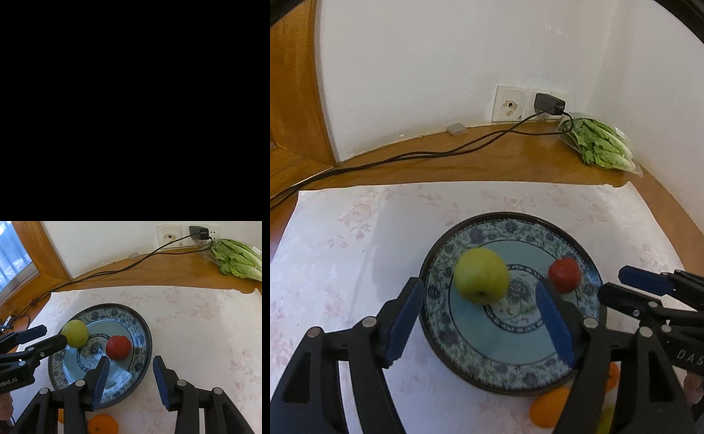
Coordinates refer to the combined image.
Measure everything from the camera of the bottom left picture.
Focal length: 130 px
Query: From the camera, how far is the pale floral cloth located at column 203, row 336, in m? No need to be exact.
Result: 0.16 metres
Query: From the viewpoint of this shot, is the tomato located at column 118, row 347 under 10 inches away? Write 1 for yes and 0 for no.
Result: 1
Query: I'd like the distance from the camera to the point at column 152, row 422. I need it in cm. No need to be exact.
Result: 12 centimetres
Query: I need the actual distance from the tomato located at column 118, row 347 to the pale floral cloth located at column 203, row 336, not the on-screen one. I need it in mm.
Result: 121 millimetres
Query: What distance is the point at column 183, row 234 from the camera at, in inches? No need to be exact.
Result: 13 inches
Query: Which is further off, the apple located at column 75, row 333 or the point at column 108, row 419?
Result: the apple located at column 75, row 333
